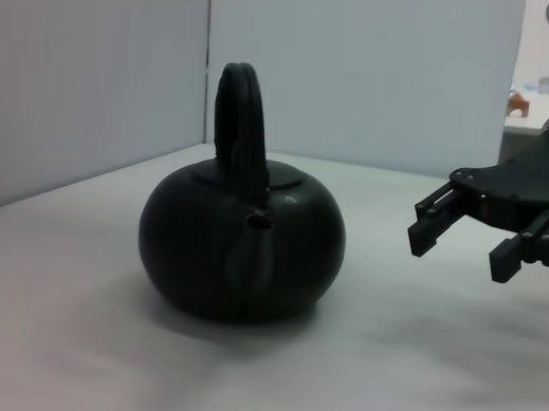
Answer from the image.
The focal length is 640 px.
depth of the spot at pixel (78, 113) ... 66 centimetres
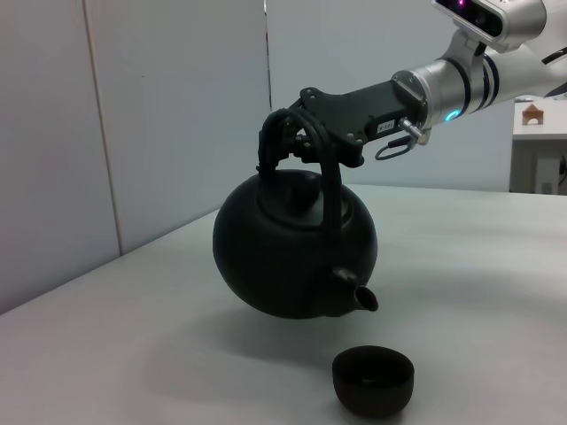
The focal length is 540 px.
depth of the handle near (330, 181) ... 35 centimetres
